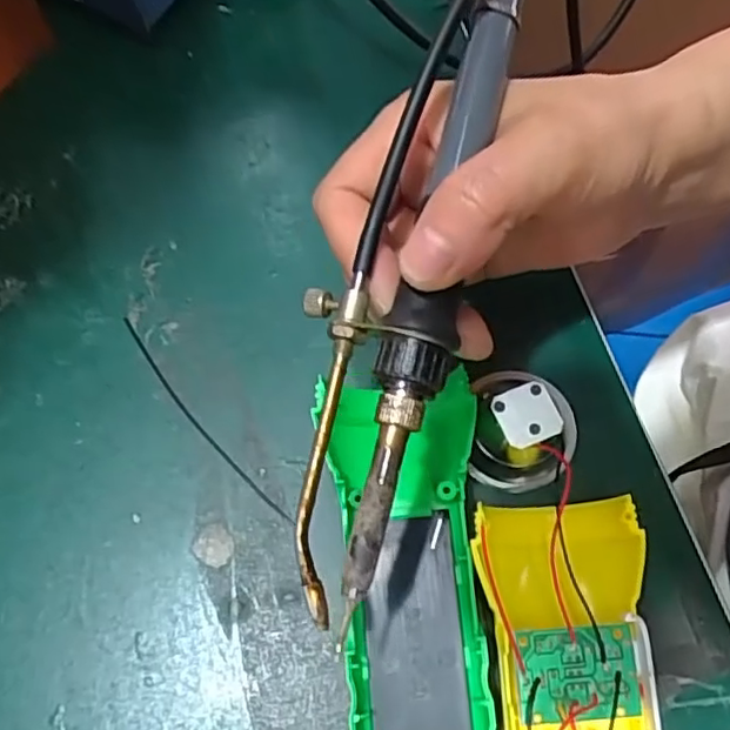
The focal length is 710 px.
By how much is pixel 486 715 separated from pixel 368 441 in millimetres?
97

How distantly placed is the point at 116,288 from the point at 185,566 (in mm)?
112

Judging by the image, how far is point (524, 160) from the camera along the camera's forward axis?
0.588ft

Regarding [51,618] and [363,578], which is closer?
[363,578]

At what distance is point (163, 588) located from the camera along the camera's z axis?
9.53 inches

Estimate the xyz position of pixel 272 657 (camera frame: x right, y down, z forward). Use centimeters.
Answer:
(-3.0, 9.7, 23.2)

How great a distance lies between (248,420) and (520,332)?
4.29 inches

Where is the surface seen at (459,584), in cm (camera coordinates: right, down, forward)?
(3.0, 7.1, 22.5)

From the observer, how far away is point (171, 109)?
32.4 cm

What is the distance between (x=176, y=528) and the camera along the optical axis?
250mm

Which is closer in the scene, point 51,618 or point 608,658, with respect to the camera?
point 608,658

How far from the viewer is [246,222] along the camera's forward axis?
0.966ft

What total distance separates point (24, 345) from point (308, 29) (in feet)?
0.601

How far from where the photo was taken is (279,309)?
27.8 cm

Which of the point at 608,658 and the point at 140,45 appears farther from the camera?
the point at 140,45

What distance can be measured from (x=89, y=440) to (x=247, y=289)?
0.262 ft

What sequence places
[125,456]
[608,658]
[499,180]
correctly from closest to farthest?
[499,180]
[608,658]
[125,456]

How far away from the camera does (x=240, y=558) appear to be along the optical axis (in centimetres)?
24.5

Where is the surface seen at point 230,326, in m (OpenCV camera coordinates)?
(-0.051, -0.014, 0.278)

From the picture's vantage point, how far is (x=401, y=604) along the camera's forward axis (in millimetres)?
229

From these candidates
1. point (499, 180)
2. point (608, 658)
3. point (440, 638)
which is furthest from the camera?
point (440, 638)

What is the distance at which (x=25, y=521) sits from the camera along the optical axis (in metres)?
0.253
